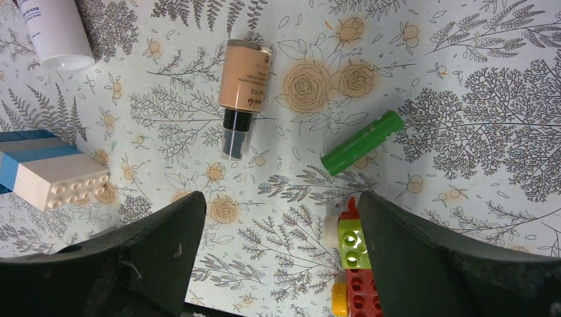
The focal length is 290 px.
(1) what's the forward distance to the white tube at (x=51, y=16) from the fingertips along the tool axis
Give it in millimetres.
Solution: 181
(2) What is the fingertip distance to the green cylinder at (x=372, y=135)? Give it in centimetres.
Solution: 10.6
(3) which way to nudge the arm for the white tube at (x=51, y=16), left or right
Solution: left
